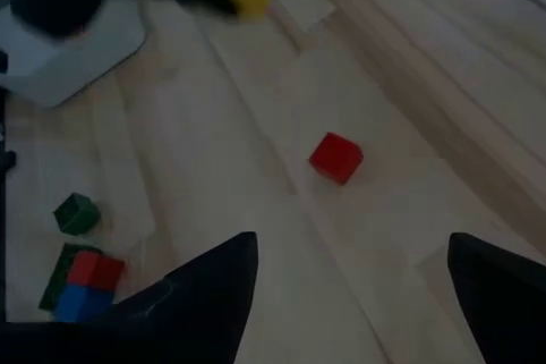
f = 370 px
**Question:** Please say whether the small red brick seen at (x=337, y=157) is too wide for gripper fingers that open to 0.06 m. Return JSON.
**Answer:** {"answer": false}

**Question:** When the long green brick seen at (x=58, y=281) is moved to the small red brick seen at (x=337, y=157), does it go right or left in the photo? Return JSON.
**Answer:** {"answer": "right"}

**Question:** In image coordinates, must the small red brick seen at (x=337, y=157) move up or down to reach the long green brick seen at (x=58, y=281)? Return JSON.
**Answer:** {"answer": "down"}

